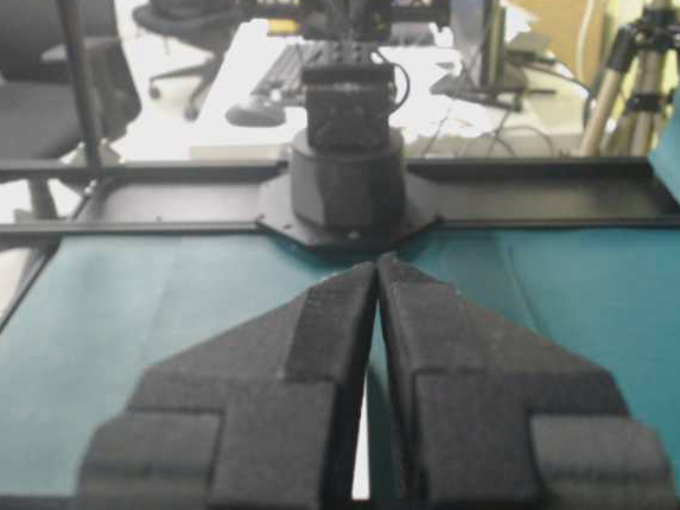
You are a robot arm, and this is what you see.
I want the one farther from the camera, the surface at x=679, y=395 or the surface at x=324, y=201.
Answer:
the surface at x=324, y=201
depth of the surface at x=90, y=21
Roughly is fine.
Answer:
around 2.06 m
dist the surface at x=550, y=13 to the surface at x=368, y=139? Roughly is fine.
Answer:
around 1.97 m
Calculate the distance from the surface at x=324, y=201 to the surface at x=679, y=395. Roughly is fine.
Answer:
around 0.39 m
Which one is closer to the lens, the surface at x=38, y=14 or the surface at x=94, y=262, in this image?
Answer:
the surface at x=94, y=262
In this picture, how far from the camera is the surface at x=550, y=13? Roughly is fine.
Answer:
around 2.53 m
